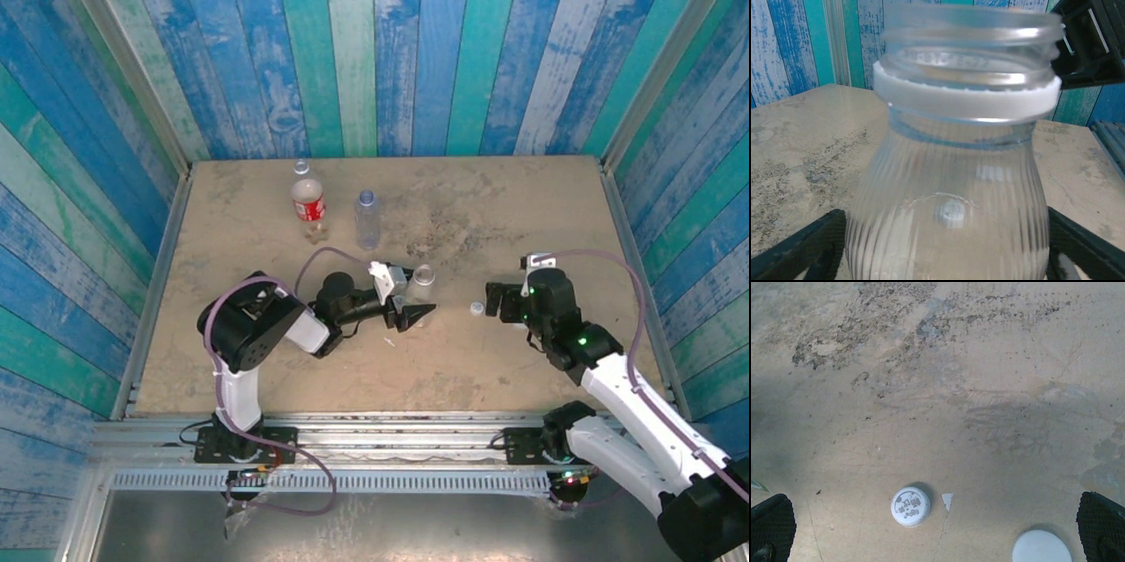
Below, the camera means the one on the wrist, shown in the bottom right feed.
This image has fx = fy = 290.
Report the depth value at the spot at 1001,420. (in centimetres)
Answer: About 26.1 cm.
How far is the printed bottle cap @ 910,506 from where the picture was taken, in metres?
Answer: About 0.229 m.
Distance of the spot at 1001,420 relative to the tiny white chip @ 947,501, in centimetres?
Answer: About 8.4 cm.
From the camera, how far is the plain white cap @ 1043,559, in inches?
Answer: About 8.3 in.
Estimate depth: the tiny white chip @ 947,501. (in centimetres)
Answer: About 23.9 cm.
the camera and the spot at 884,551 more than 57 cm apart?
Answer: No.
